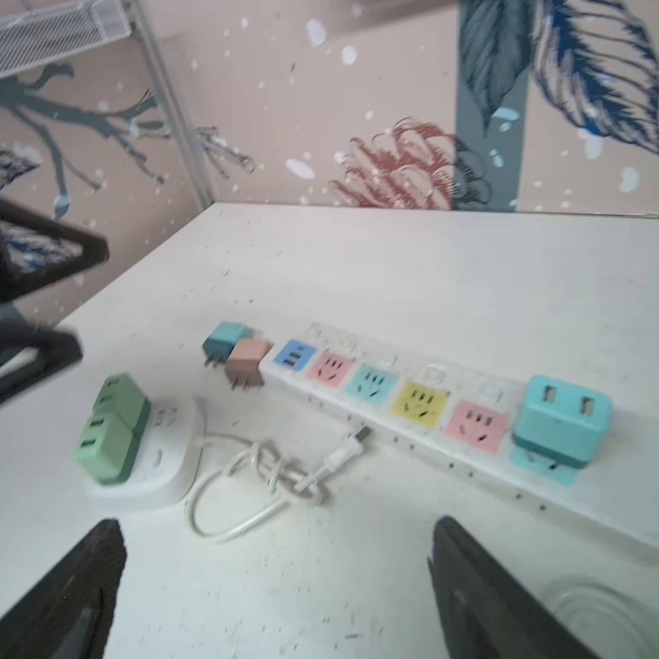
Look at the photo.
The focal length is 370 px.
Prompt: In a depth image where larger numbers mean farther from the camera, which would have the larger value, the long white power strip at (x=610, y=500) or the plug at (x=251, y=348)?
Response: the plug

Prompt: With depth measured from the camera, does `depth(the plug) > depth(the long white power strip)` hold?
Response: yes

Prompt: In a top-to-bottom list of what's in the photo, would the long white power strip be placed after the plug?
Response: yes

Prompt: With x set to the long white power strip's center column, would img[:, x:] contain the plug's center?
Response: no

Prompt: For someone standing behind the camera and looking the same way, is the long white power strip to their left or right?
Response: right

